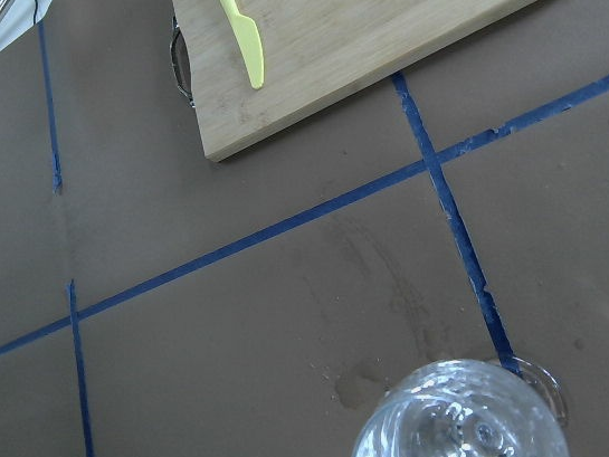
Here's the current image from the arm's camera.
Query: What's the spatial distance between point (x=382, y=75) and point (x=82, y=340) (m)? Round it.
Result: 0.40 meters
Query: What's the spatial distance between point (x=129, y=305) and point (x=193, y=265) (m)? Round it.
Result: 0.09 meters
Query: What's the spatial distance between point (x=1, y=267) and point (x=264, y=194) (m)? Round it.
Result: 0.37 meters
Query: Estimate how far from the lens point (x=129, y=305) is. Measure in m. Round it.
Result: 0.52 meters
